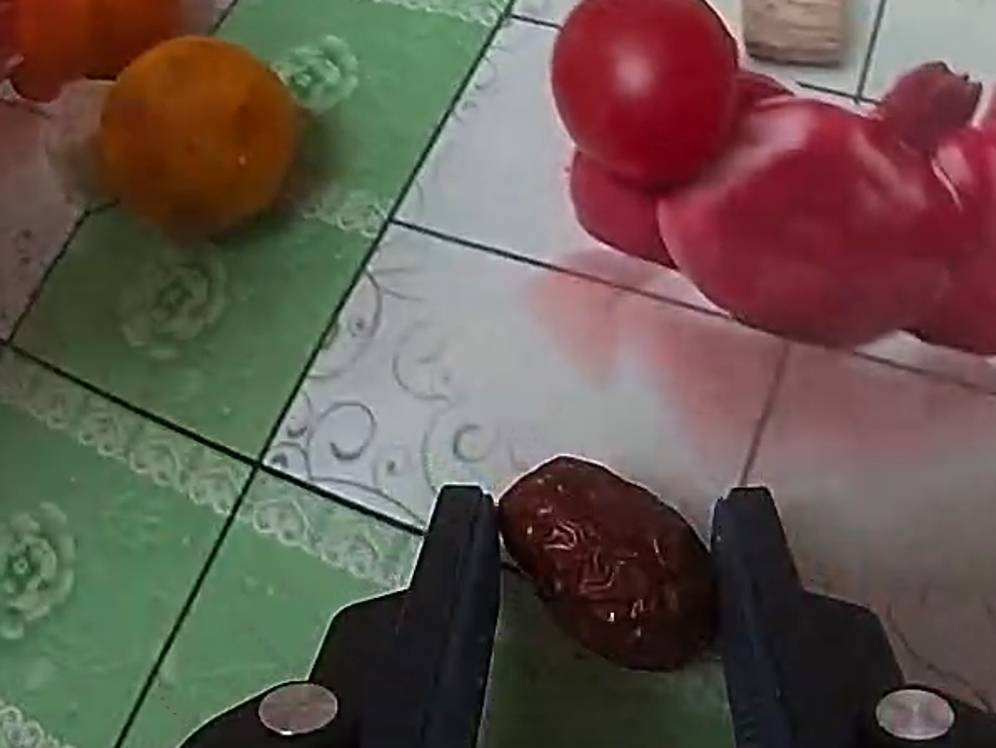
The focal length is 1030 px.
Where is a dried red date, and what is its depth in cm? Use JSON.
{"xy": [611, 583], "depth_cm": 11.3}
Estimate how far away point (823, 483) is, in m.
0.13
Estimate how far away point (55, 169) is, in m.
0.17
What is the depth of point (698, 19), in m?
0.15
